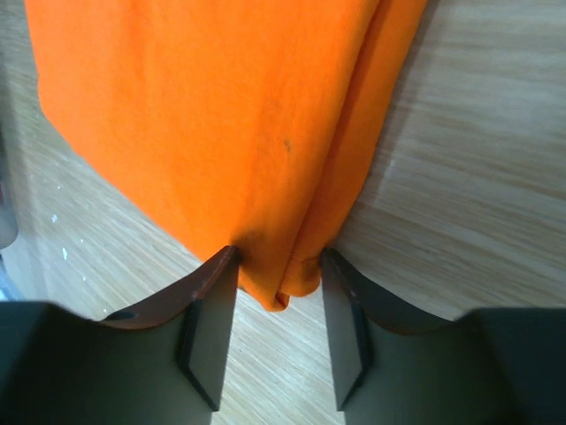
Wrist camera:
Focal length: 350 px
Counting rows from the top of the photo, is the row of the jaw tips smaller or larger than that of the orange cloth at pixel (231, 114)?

larger

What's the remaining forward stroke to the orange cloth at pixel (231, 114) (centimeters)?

5.1 centimeters

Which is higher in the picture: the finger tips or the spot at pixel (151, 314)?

the finger tips

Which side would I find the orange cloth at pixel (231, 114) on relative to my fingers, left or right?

left

